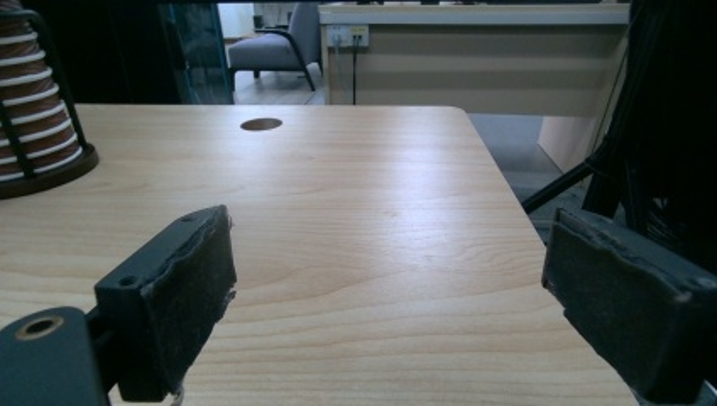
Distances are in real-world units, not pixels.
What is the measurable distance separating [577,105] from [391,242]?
170.7cm

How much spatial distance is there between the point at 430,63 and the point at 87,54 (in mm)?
1342

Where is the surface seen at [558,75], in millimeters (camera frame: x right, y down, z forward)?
(845, -534, 1533)

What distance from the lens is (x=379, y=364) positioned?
155 mm

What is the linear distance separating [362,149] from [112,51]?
4.937ft

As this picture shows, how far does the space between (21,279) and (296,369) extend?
0.174 m

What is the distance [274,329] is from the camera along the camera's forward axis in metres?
0.172

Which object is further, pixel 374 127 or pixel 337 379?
pixel 374 127

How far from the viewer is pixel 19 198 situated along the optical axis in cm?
28.9

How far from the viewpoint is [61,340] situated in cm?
5.4

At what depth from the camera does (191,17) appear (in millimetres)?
1714

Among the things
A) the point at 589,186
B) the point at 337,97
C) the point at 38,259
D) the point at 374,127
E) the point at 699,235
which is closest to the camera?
the point at 38,259

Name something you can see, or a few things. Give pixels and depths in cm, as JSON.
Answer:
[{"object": "cup holder", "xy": [43, 170], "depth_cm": 29.9}]

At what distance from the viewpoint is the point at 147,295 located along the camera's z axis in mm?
60

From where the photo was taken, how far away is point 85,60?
4.536ft

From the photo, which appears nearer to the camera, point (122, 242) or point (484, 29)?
point (122, 242)

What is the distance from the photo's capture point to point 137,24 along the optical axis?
1.399 m

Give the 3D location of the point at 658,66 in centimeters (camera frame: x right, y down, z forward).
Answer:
(86.4, -39.0, 104.7)
